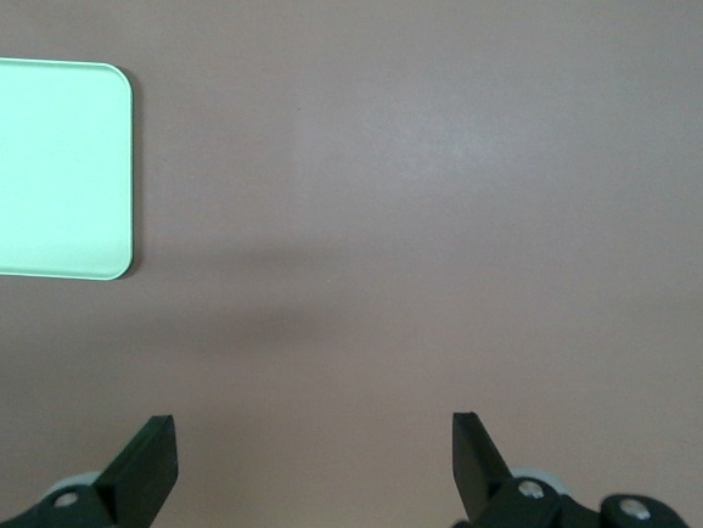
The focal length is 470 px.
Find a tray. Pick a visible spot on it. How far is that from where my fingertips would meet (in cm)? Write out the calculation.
Where the fingertips would meet: at (315, 421), depth ≈ 16.4 cm
Tray: at (41, 127), depth ≈ 57.9 cm
Ahead = object depth − fingertip depth = 57.9 − 16.4 = 41.5 cm
Right of the fingertips ≈ -36.7 cm
Down from the fingertips ≈ -21.2 cm
Total distance = √(ahead² + right² + down²) = √(41.5² + (-36.7)² + (-21.2)²) = 59.3 cm
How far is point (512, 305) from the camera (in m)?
0.60
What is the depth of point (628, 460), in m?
0.63
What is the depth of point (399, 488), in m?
0.64
